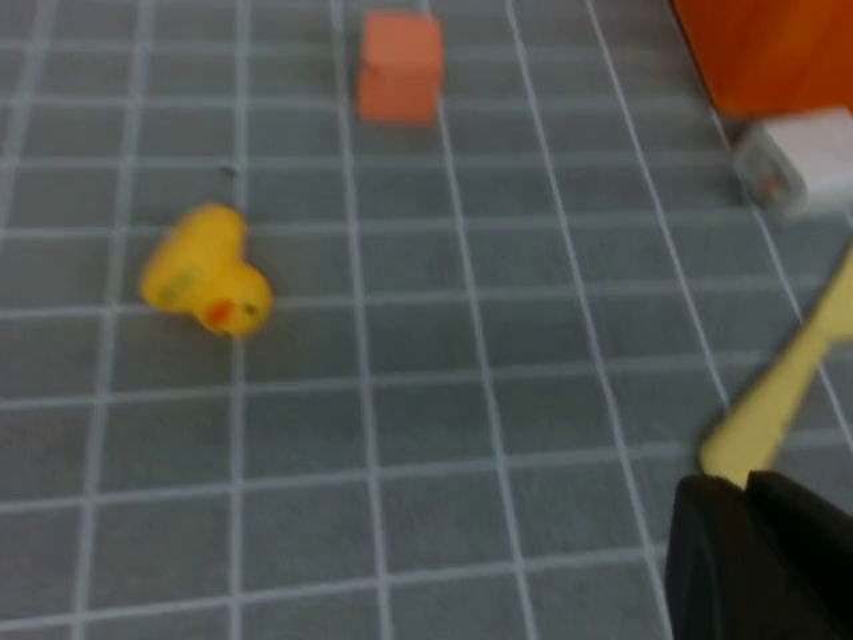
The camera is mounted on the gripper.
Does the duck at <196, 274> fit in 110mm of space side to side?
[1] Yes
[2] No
[1]
